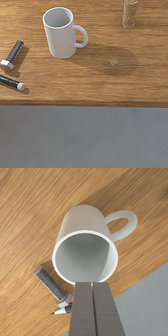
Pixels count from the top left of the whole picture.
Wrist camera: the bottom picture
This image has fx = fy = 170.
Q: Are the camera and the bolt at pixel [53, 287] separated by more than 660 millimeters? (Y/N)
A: N.
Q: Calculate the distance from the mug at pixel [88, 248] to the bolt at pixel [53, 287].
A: I'd say 103 millimeters.
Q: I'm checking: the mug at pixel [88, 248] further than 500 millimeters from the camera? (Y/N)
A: N.
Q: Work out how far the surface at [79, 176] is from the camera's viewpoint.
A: Around 241 millimeters.
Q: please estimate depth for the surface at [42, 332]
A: Depth: 408 millimeters.
